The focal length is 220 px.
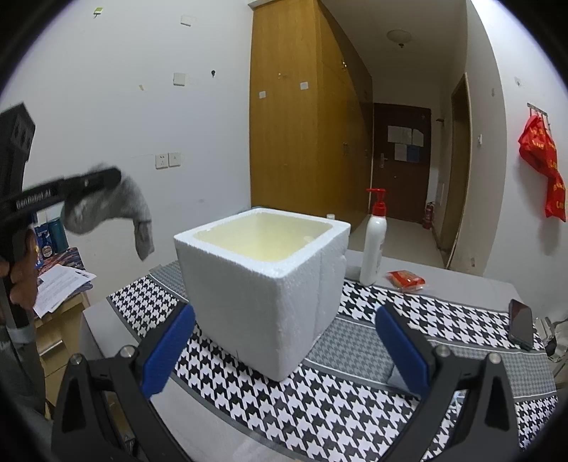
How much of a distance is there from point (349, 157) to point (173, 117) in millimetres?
1752

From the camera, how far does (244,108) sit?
1469 mm

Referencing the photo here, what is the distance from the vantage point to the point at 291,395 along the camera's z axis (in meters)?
0.21

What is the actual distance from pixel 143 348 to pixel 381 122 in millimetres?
4056

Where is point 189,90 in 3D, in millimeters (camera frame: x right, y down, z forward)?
(-597, -951, 1020)

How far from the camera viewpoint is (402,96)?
268.8 centimetres

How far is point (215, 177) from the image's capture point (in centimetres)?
142.4

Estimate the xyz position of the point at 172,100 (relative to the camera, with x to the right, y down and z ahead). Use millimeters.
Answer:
(-660, -834, 959)

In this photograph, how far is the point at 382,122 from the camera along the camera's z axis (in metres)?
3.06

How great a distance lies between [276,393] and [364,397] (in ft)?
0.36

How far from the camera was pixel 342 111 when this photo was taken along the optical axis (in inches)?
67.77

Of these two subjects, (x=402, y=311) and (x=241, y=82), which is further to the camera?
(x=241, y=82)

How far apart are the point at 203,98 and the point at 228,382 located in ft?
4.99

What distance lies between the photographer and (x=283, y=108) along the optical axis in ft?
4.54

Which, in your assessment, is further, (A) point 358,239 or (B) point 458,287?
(A) point 358,239

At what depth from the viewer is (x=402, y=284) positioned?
39.7 cm

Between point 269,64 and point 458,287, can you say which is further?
point 269,64
